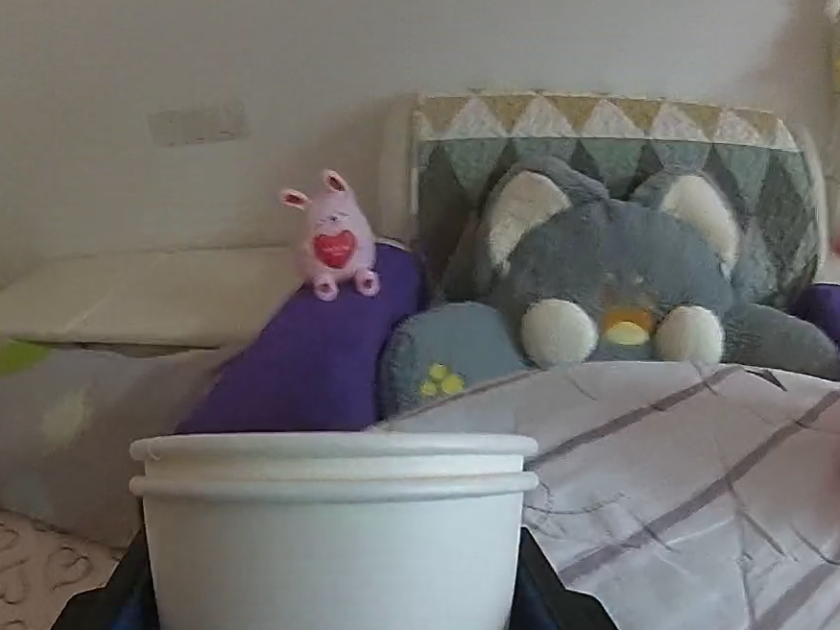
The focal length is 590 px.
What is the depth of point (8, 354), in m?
1.067
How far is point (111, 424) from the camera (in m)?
0.855
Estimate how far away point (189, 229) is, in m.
1.336
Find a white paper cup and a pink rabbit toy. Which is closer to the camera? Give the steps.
White paper cup: at (334, 577), depth ≈ 7.1 cm
Pink rabbit toy: at (334, 252), depth ≈ 76.0 cm
Depths: 7.1 < 76.0
Answer: white paper cup
